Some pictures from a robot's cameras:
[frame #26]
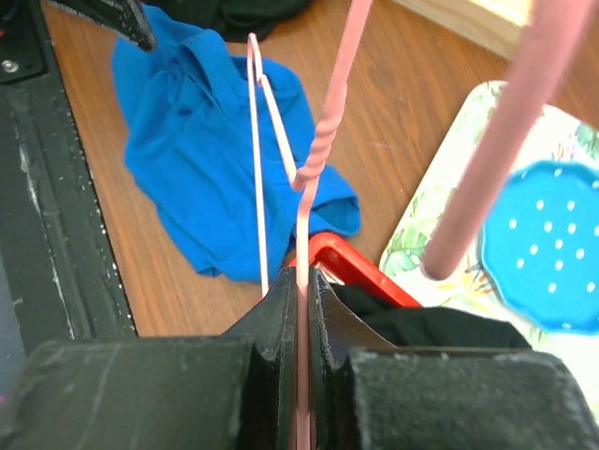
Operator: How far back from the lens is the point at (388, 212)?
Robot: 43.1 cm.
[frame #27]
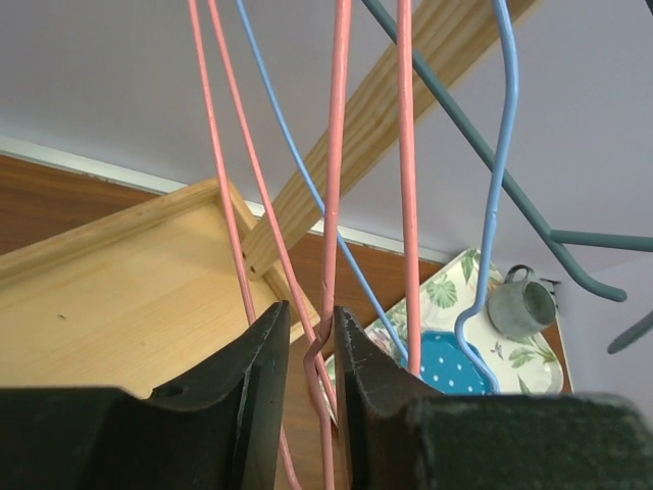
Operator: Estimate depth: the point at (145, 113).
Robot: 46.0 cm.
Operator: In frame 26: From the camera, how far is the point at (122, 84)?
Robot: 41.8 cm.
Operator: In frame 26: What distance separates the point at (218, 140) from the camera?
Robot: 40.4 cm.
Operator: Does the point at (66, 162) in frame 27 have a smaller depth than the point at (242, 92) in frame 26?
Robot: No.
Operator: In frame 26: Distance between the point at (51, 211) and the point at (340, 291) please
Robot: 33.4 cm.
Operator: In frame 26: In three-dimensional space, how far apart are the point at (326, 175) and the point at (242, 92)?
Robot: 13.9 cm.
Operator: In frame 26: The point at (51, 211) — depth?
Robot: 41.0 cm.
